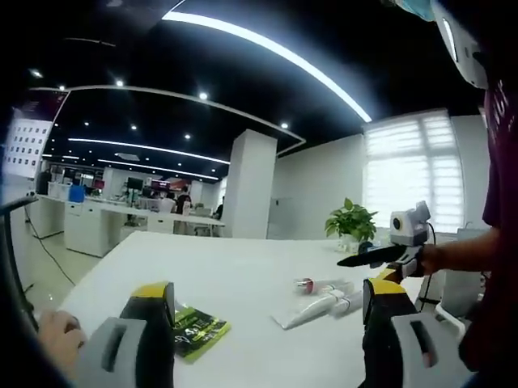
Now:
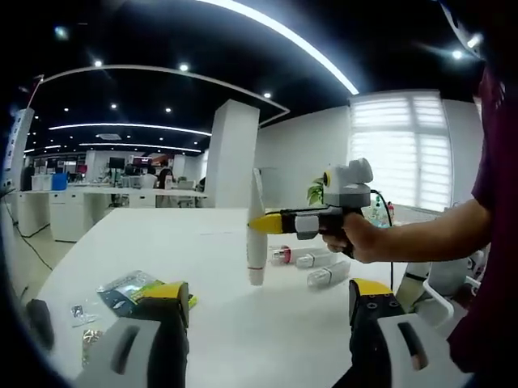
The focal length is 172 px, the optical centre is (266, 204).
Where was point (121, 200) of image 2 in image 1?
[137, 221]
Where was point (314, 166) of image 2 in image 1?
[331, 196]
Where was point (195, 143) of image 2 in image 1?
[213, 170]
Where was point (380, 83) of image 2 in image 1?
[392, 109]
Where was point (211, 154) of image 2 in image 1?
[230, 183]
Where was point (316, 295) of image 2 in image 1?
[335, 323]
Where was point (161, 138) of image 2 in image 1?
[179, 163]
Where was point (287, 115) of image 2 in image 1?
[304, 145]
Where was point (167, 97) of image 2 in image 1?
[187, 123]
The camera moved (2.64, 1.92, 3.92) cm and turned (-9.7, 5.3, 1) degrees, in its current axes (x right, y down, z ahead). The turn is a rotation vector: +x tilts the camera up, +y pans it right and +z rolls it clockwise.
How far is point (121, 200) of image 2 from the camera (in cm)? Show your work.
Match in image 1: (137, 221)
Lens distortion: too large to triangulate
Estimated depth: about 296.9 cm
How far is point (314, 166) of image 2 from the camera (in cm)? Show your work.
Match in image 1: (331, 196)
Lens distortion: small
Corrected for the turn = (331, 196) rotated by (9.7, -5.3, -1) degrees = (314, 166)
Shift in x = 314 - 314 = 0 px, too small to triangulate
Estimated depth: about 292.9 cm
